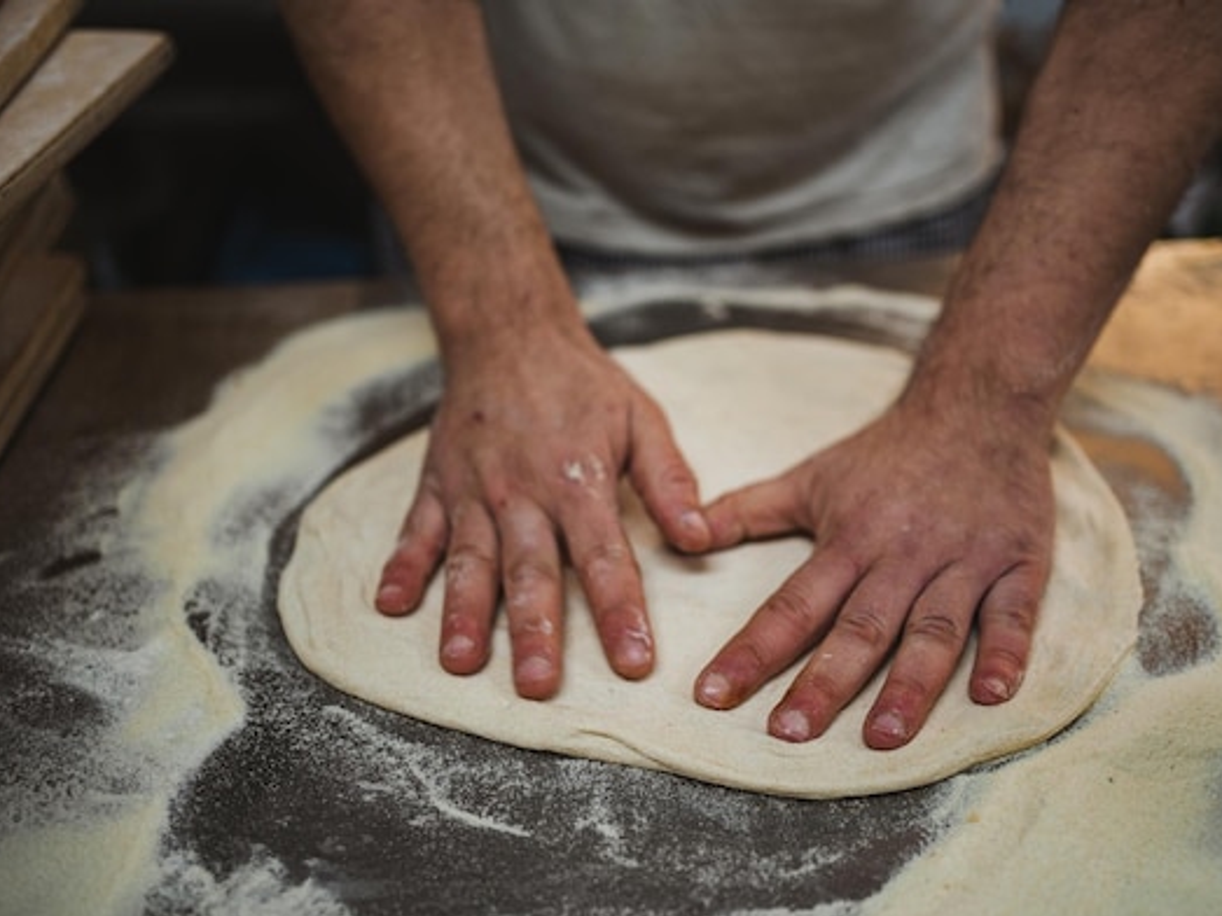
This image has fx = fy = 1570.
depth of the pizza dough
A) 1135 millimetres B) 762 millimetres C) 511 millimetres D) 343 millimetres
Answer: B) 762 millimetres
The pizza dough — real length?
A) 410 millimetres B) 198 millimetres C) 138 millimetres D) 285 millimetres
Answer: A) 410 millimetres
